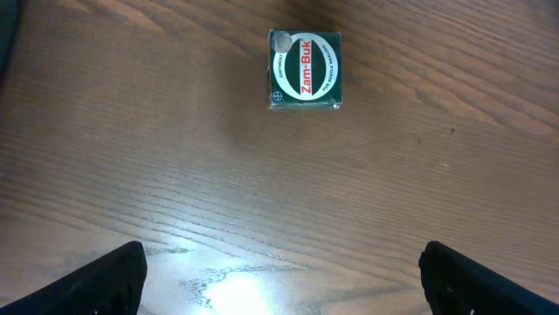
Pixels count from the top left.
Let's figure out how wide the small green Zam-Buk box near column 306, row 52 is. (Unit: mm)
62mm
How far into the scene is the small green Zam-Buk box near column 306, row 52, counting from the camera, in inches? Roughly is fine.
9in
